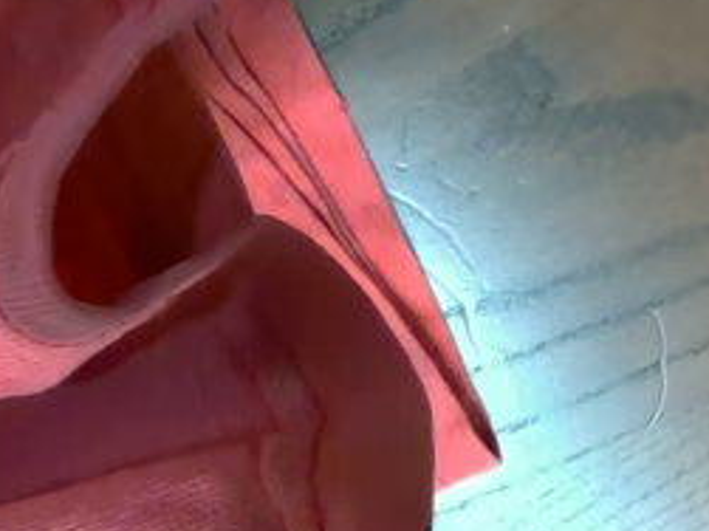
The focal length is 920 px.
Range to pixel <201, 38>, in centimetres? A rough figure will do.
14 cm
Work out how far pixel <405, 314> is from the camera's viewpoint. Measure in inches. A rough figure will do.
7 in
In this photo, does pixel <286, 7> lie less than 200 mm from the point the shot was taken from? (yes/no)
Yes
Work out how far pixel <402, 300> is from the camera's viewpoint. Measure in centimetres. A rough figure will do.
17 cm
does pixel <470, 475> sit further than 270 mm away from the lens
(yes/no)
No
